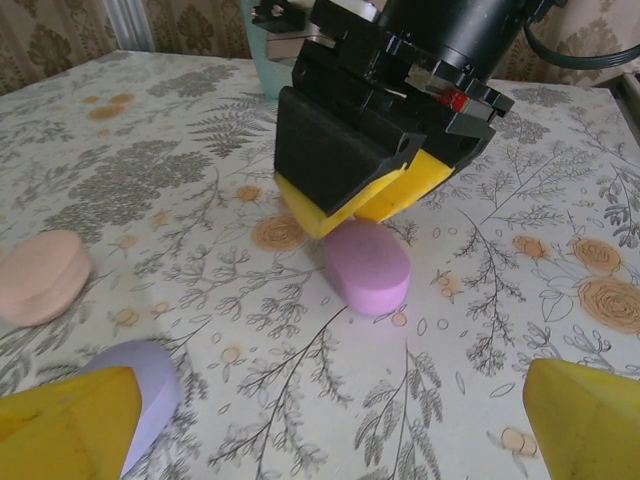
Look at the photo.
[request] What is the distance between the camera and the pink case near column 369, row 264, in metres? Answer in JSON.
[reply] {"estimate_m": 0.204}
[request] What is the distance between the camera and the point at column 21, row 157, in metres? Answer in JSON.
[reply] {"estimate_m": 0.363}
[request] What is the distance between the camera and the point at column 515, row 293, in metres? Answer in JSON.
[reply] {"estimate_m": 0.220}
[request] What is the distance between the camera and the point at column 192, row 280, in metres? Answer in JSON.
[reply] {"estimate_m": 0.236}
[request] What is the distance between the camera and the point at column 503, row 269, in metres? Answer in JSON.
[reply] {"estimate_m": 0.234}
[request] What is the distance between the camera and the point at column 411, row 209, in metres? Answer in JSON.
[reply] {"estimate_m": 0.282}
